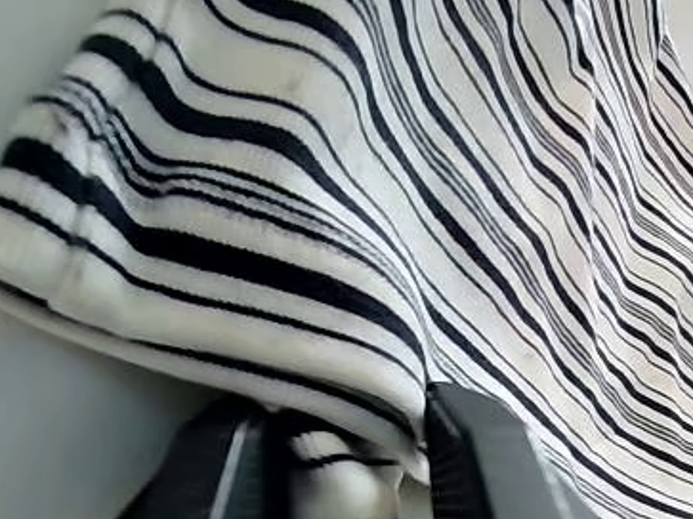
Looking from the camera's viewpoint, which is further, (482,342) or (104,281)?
(482,342)

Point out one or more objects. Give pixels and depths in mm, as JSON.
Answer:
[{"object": "bunched hem", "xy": [314, 502], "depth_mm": 75}]

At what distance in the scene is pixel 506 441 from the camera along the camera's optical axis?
2.67 inches

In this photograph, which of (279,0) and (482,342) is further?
(482,342)

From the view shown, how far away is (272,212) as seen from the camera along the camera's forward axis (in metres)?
0.080

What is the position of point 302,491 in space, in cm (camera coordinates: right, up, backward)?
(-0.6, -3.2, -7.6)

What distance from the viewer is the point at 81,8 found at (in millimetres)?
85

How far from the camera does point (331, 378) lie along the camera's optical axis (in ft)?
0.250

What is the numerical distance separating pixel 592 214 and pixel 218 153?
0.463 feet

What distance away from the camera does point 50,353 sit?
0.074 metres

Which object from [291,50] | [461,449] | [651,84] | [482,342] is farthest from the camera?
[651,84]

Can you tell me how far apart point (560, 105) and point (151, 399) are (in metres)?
0.137

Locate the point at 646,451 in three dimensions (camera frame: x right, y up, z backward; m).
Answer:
(0.107, -0.068, -0.195)

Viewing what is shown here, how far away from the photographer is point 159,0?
8.6cm

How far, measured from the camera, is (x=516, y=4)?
15.0 centimetres

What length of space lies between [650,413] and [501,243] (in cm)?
10.9

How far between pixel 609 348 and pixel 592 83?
8.1 centimetres

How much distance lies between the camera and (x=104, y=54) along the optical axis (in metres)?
0.082
